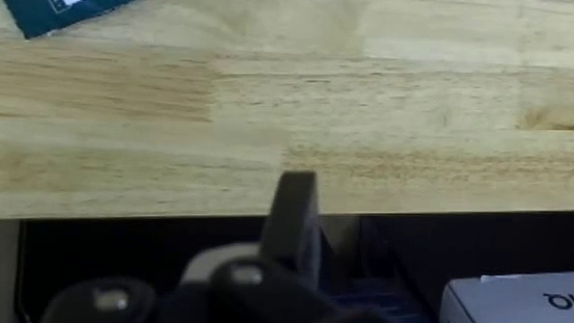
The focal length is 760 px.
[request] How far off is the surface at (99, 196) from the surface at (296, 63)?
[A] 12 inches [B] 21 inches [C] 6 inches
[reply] [C]
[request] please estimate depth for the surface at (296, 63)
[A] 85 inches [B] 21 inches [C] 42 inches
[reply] [B]
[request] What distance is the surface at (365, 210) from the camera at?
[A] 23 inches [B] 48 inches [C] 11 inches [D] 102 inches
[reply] [A]
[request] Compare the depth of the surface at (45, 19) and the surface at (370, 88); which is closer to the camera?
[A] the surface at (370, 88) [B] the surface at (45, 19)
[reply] [B]
